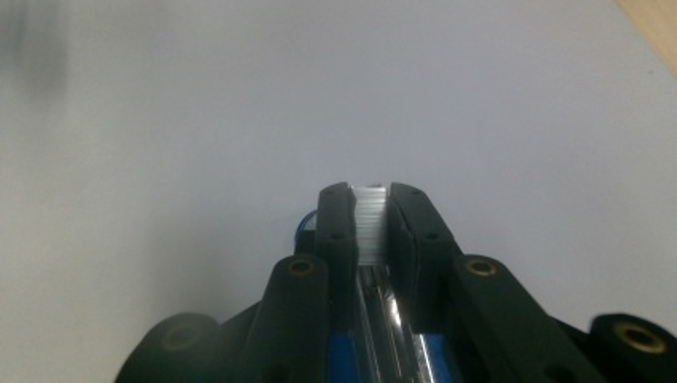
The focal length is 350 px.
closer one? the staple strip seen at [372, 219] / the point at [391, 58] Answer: the staple strip seen at [372, 219]
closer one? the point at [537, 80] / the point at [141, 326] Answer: the point at [141, 326]
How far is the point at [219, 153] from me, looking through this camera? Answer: 7.1 inches
